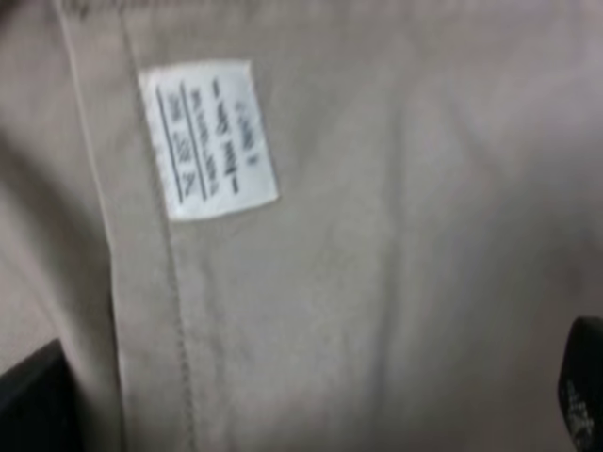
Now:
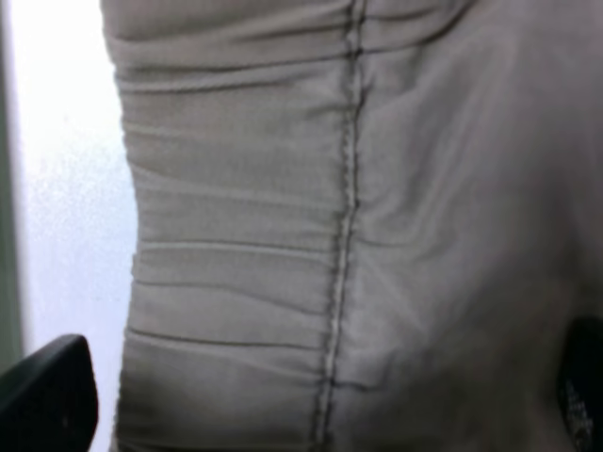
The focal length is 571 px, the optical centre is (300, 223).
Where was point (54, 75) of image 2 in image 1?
out of view
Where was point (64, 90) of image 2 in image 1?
out of view
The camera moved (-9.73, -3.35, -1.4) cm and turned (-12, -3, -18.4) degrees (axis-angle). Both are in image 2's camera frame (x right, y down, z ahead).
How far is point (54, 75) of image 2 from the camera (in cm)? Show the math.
In image 1: out of view, so can't triangulate
Depth by eye: about 13.3 cm
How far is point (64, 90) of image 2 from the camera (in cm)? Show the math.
In image 1: out of view, so can't triangulate
Depth by eye: about 13.4 cm
